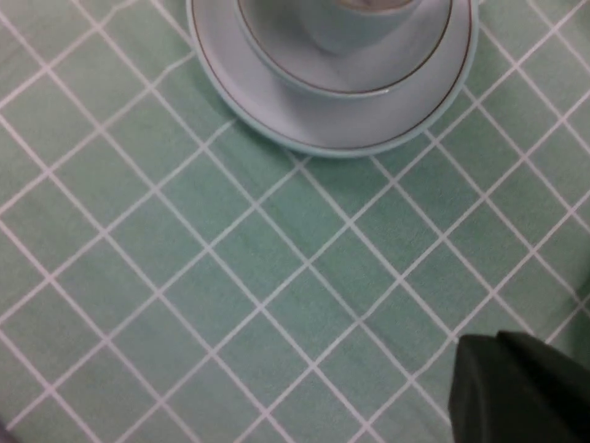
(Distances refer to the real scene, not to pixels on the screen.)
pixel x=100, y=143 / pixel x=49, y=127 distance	0.031 m.
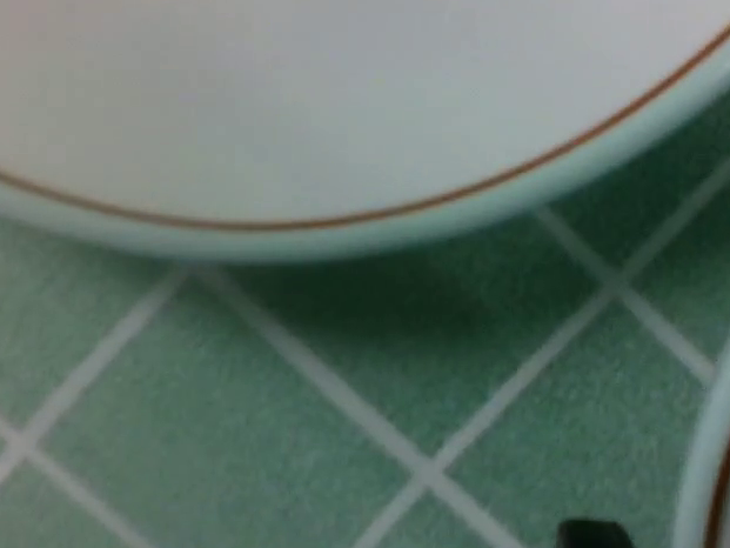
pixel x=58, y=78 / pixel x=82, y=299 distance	0.034 m.
